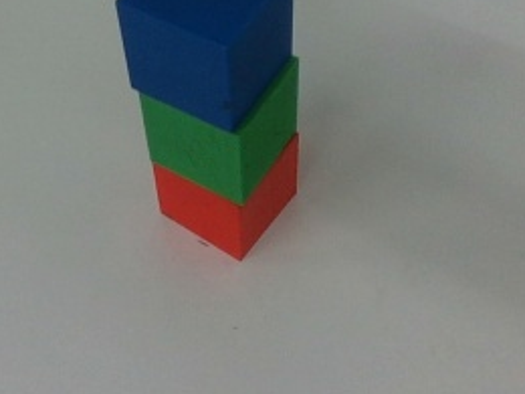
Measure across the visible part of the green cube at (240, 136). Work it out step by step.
Physical size ≈ 6.7 cm
Edges: (153, 159), (296, 123)
Apparent size = √((296 - 153)² + (159 - 123)²) = 147 px
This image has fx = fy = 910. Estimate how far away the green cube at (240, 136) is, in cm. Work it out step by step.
Distance = focal length · physical size / apparent size = 910 · 6.7 / 147 = 41.5 cm
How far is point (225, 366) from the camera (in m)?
0.419
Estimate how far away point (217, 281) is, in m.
0.445
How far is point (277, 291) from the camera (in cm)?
43.9
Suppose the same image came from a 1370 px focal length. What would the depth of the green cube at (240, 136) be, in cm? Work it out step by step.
Distance = focal length · physical size / apparent size = 1370 · 6.7 / 147 = 62.4 cm
